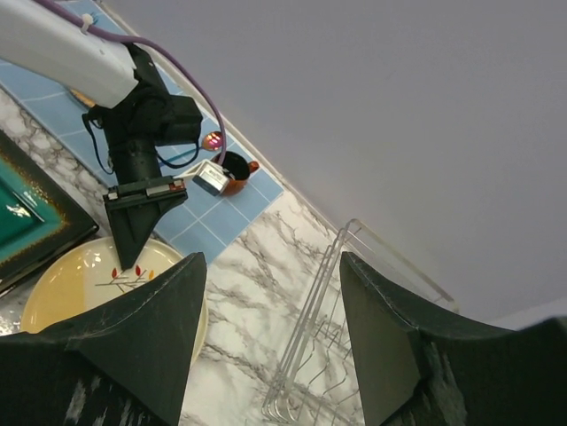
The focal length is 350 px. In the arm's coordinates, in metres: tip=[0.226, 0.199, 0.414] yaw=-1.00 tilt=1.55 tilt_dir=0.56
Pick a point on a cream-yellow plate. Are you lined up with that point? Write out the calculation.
Cream-yellow plate: at (85, 279)
Where the gripper would land if it went straight down: (106, 410)
Offset right in the image: about -0.074 m
Offset up in the image: about 0.135 m
Image right, in the arm's axes = (cos(yaw), sin(yaw)) = (cos(-1.00), sin(-1.00)) = (0.540, -0.841)
Image up, in the arm's axes = (-sin(yaw), cos(yaw)) = (0.841, 0.540)
Move = offset right * image right + offset up * image up = -0.074 * (0.540, -0.841) + 0.135 * (0.841, 0.540) = (0.074, 0.135) m
New position = tip + move = (0.226, 0.199) + (0.074, 0.135) = (0.300, 0.334) m
Distance to move = sqrt(0.074^2 + 0.135^2) = 0.154 m
Lined up (within 0.02 m)? 0.154 >= 0.02, so no
